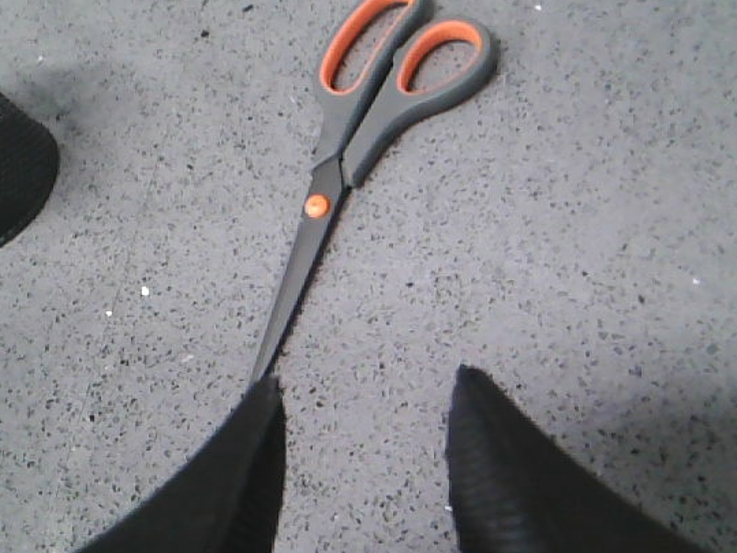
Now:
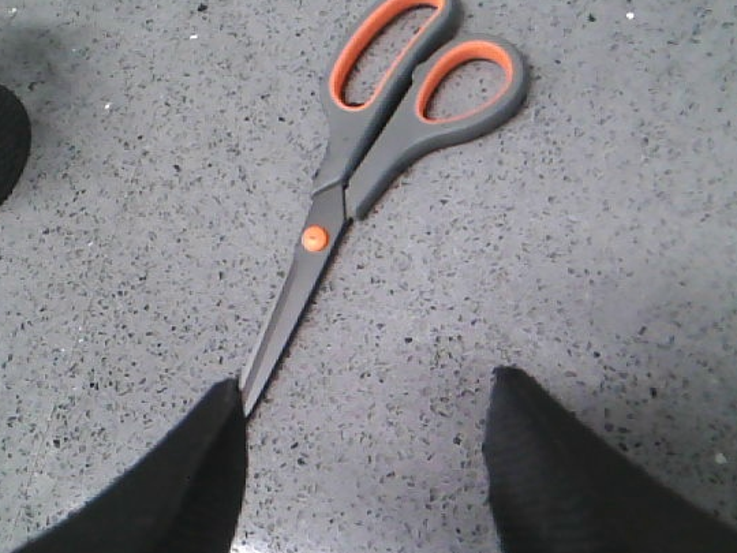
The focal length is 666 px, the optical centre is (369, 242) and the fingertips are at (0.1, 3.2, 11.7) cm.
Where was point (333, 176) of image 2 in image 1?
[329, 151]
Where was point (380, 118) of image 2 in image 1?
[366, 97]
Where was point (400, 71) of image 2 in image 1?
[381, 56]
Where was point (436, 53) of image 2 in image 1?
[411, 38]
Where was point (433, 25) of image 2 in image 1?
[406, 15]
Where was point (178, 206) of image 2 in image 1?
[193, 199]
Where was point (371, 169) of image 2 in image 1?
[363, 140]
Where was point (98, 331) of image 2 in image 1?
[126, 314]
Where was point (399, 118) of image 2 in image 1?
[384, 94]
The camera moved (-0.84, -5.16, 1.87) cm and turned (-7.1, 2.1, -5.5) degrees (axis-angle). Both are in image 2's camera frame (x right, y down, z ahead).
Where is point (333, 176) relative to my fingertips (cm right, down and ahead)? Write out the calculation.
In image 1: (329, 151)
Lens distortion: small
Without the rotation = (329, 151) rotated by (7.1, -2.1, 5.5) degrees = (316, 60)
Shift in y = 60 - 176 = -116 px
Pixels from centre = 60 - 242 = -182 px
Depth = (focal length * move down - pixels from centre * move ahead) / shift = (666 * (-5.16) - (-182) * 1.87) / (-116) = (-3436.56 - (-340.34)) / (-116) = -3096.22 / (-116) = 26.7 cm
Right of the camera = (x - centre x) * depth / focal length = (333 - 369) * 26.7 / 666 = -1.4 cm
Down from the camera = (y - centre y) * depth / focal length = (176 - 242) * 26.7 / 666 = -2.6 cm
Offset = (right, down, depth) - fingertips = (-1.4, -2.6, 26.7) - (0.1, 3.2, 11.7) = (-1.5, -5.8, 15.0) cm
Is that point where the fingertips would close? no
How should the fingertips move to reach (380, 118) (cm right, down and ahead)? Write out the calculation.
In image 1: (366, 97)
Lens distortion: small
Without the rotation = (366, 97) rotated by (7.1, -2.1, 5.5) degrees = (360, 7)
Shift in y = 7 - 118 = -111 px
Pixels from centre = 7 - 242 = -235 px
Depth = (focal length * move down - pixels from centre * move ahead) / shift = (666 * (-5.16) - (-235) * 1.87) / (-111) = (-3436.56 - (-439.45)) / (-111) = -2997.11 / (-111) = 27.0 cm
Right of the camera = (x - centre x) * depth / focal length = (380 - 369) * 27.0 / 666 = 0.4 cm
Down from the camera = (y - centre y) * depth / focal length = (118 - 242) * 27.0 / 666 = -5.0 cm
Offset = (right, down, depth) - fingertips = (0.4, -5.0, 27.0) - (0.1, 3.2, 11.7) = (0.3, -8.2, 15.3) cm
Is that point where the fingertips would close? no
